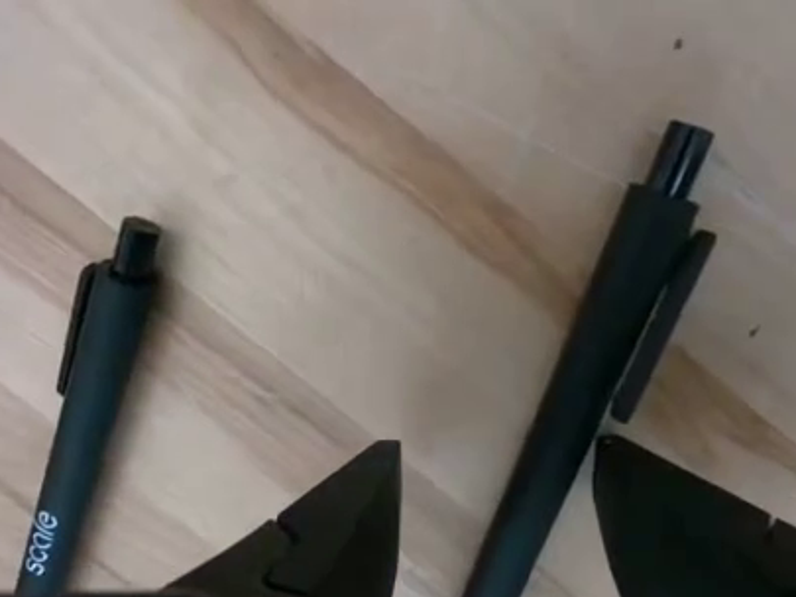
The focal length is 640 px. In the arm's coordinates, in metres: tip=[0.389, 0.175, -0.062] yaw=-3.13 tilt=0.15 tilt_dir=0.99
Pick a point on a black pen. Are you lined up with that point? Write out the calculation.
Black pen: at (582, 374)
Spot straight below the gripper: (498, 435)
Gap right in the picture ≈ 0.013 m
Gap up in the picture ≈ 0.017 m
Picture right, in the arm's axes = (cos(yaw), sin(yaw)) = (cos(-3.13), sin(-3.13)) = (-1.000, -0.012)
Picture up, in the arm's axes = (-sin(yaw), cos(yaw)) = (0.012, -1.000)
Move = gap right × picture right + gap up × picture up = 0.013 × (-1.000, -0.012) + 0.017 × (0.012, -1.000) = (-0.013, -0.017) m
Goal = tip + move = (0.389, 0.175) + (-0.013, -0.017) = (0.376, 0.158) m
Distance to move = √((-0.013)² + (-0.017)²) = 0.021 m
Lined up (within 0.02 m)? 0.021 ≥ 0.02, so no
